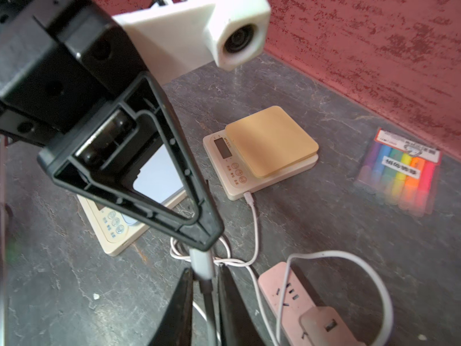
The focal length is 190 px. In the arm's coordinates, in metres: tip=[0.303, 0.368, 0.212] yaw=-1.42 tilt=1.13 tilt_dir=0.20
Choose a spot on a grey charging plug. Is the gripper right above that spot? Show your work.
Grey charging plug: at (201, 261)
Where the gripper would land: (203, 280)
Offset right in the image ≈ 0.000 m
Offset up in the image ≈ 0.005 m
Image right, in the arm's axes = (cos(yaw), sin(yaw)) = (cos(-1.42), sin(-1.42)) = (0.150, -0.989)
Image up, in the arm's axes = (-sin(yaw), cos(yaw)) = (0.989, 0.150)
Move = offset right × image right + offset up × image up = 0.000 × (0.150, -0.989) + 0.005 × (0.989, 0.150) = (0.005, 0.001) m
New position = tip + move = (0.303, 0.368) + (0.005, 0.001) = (0.308, 0.369) m
Distance to move = √(0.005² + 0.001²) = 0.005 m
Lined up (within 0.02 m)? 0.005 < 0.02, so yes
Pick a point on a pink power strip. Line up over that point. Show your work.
Pink power strip: at (289, 294)
Where the gripper would land: (203, 280)
Offset right in the image ≈ 0.085 m
Offset up in the image ≈ 0.014 m (as if seen from straight overhead; perspective puts the point's pixel below the landing spot)
Image right, in the arm's axes = (cos(yaw), sin(yaw)) = (cos(-1.42), sin(-1.42)) = (0.150, -0.989)
Image up, in the arm's axes = (-sin(yaw), cos(yaw)) = (0.989, 0.150)
Move = offset right × image right + offset up × image up = 0.085 × (0.150, -0.989) + 0.014 × (0.989, 0.150) = (0.027, -0.082) m
New position = tip + move = (0.303, 0.368) + (0.027, -0.082) = (0.330, 0.286) m
Distance to move = √(0.027² + (-0.082)²) = 0.086 m
Lined up before the move (within 0.02 m)? 0.086 ≥ 0.02, so no
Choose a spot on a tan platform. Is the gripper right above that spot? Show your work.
Tan platform: at (271, 140)
Where the gripper would land: (203, 280)
Offset right in the image ≈ 0.105 m
Offset up in the image ≈ 0.234 m
Image right, in the arm's axes = (cos(yaw), sin(yaw)) = (cos(-1.42), sin(-1.42)) = (0.150, -0.989)
Image up, in the arm's axes = (-sin(yaw), cos(yaw)) = (0.989, 0.150)
Move = offset right × image right + offset up × image up = 0.105 × (0.150, -0.989) + 0.234 × (0.989, 0.150) = (0.247, -0.069) m
New position = tip + move = (0.303, 0.368) + (0.247, -0.069) = (0.550, 0.299) m
Distance to move = √(0.247² + (-0.069)²) = 0.256 m
Lined up (within 0.02 m)? 0.256 ≥ 0.02, so no
